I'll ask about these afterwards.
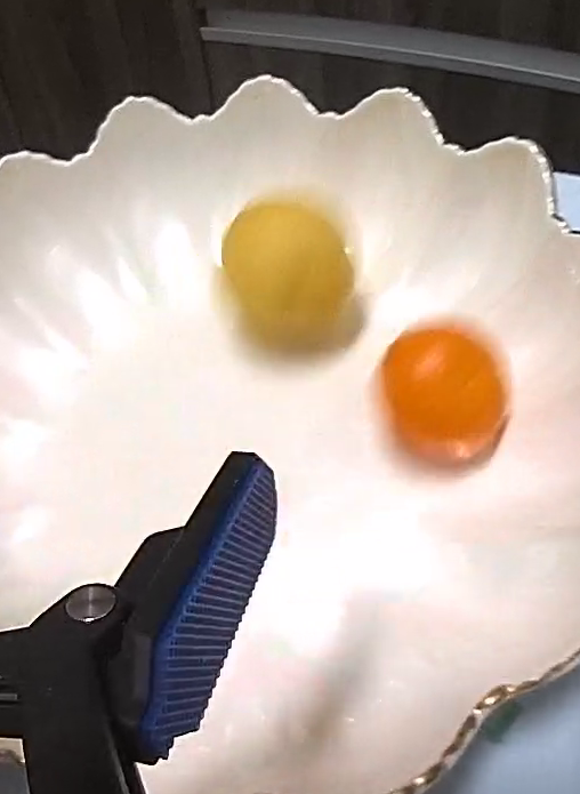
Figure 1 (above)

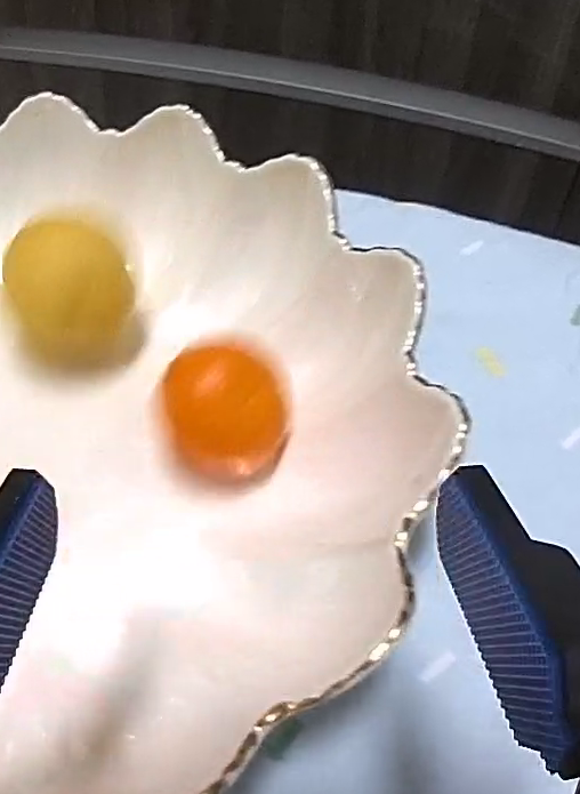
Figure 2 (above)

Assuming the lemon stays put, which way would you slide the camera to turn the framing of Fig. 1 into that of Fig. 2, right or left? right
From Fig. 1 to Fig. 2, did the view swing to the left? no
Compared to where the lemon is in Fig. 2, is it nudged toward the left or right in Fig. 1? right
